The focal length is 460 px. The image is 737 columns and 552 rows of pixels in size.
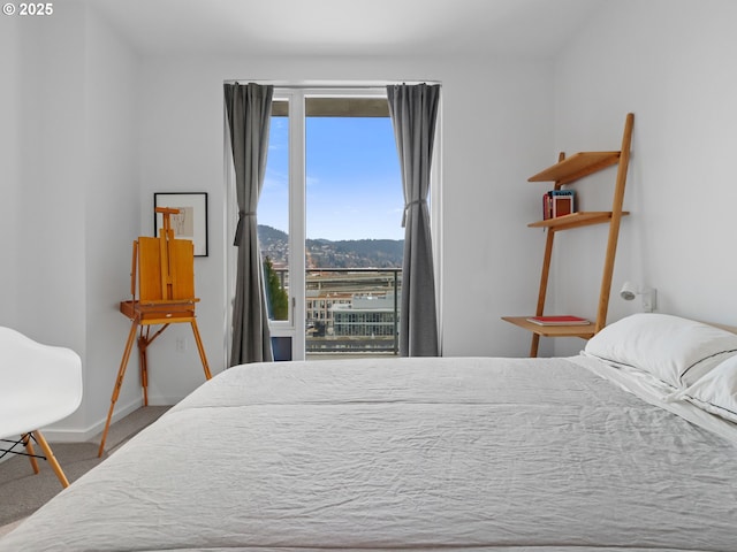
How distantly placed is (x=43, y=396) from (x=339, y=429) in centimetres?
176

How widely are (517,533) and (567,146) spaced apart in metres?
3.22

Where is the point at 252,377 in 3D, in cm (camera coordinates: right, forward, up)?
(-44, 175, -39)

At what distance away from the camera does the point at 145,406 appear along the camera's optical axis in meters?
3.54

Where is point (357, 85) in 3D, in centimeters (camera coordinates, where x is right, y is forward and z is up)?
(-9, 366, 152)

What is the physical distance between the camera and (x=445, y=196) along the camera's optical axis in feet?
11.7

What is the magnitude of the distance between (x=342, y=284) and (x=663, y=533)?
11.4 feet

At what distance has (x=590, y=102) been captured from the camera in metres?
3.03

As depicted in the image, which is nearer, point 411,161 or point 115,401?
point 115,401

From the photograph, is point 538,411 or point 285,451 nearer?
point 285,451

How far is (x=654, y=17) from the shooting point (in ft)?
7.75

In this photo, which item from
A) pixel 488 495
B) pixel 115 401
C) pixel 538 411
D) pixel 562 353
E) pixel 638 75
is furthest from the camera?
pixel 562 353

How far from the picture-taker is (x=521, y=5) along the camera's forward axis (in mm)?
2873

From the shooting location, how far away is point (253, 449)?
3.46ft

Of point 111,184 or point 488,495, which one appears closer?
point 488,495

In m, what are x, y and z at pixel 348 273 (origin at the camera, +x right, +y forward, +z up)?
(-0.18, 4.02, 0.03)

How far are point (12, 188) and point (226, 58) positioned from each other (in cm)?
176

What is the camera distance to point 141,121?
3.53 m

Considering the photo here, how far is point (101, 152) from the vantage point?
3021 millimetres

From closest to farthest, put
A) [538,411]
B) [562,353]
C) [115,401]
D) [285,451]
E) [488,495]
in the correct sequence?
[488,495]
[285,451]
[538,411]
[115,401]
[562,353]

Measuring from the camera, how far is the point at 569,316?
3162mm

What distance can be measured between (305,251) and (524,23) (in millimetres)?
2271

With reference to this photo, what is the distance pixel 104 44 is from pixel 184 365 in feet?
7.59
